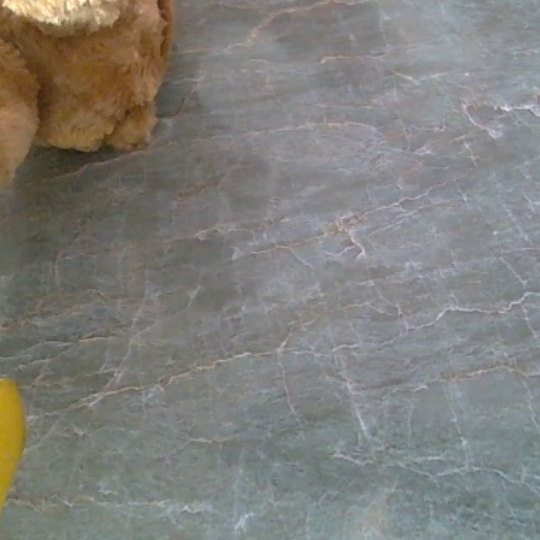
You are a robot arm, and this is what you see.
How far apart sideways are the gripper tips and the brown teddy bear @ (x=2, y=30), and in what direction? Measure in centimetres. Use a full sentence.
For the fingers to line up with the brown teddy bear @ (x=2, y=30), the hand should shift 11.2 cm left.
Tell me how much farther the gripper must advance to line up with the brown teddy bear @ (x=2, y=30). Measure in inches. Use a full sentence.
The brown teddy bear @ (x=2, y=30) lies ahead of the gripper tips, along the gripper axis, by 6.1 in.
